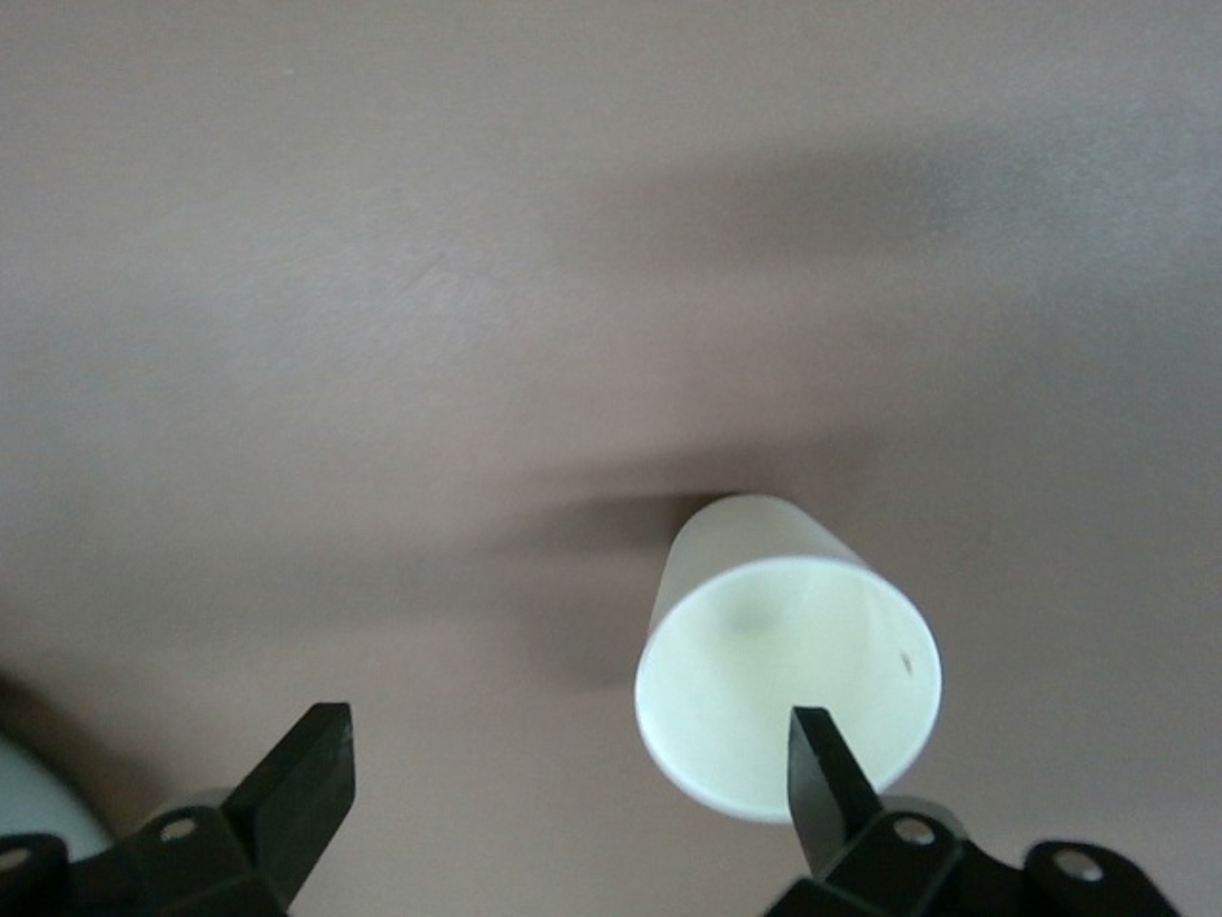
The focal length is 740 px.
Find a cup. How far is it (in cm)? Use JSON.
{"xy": [745, 606], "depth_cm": 26.8}
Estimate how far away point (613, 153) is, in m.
0.232
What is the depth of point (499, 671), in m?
0.281
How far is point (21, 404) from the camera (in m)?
0.260
